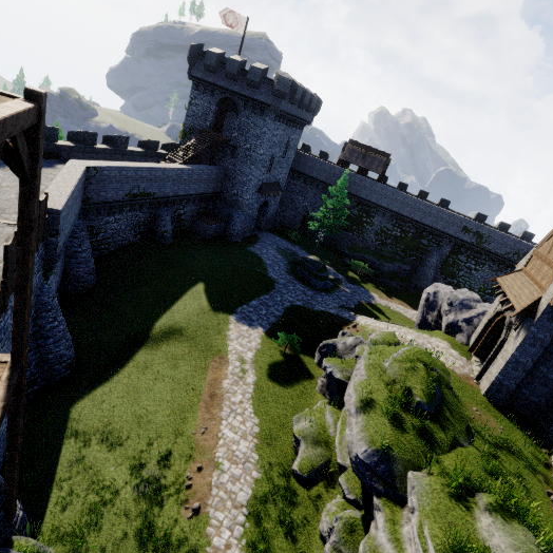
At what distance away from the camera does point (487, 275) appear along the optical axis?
41133 millimetres

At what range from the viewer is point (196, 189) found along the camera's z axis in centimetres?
3292

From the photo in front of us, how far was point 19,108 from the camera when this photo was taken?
5.14 meters

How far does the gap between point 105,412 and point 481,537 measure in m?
15.9

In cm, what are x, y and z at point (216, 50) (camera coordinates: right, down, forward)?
(-583, -2248, 3262)

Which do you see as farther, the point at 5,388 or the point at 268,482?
the point at 268,482

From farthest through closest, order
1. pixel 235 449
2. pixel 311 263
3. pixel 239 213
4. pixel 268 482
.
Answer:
1. pixel 239 213
2. pixel 311 263
3. pixel 235 449
4. pixel 268 482

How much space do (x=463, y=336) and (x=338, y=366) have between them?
1053cm

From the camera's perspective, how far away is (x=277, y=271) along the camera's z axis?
1294 inches

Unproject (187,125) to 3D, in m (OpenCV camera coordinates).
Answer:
(-9.61, -16.61, 36.57)

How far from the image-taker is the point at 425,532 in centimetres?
971

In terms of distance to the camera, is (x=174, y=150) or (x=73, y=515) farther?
(x=174, y=150)

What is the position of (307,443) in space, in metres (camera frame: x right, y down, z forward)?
(1.48, 7.59, 15.84)

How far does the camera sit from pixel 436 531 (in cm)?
964

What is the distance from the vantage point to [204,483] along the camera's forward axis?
1375cm

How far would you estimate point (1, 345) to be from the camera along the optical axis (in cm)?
1149

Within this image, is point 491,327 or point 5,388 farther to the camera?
point 491,327

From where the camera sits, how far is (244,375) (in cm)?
1934

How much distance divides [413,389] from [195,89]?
34970 millimetres

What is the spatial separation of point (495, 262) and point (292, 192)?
2812cm

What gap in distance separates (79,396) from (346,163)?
42.6 metres

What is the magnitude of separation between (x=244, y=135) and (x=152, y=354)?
77.8 feet

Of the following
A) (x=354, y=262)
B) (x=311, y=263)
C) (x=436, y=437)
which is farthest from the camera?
(x=354, y=262)
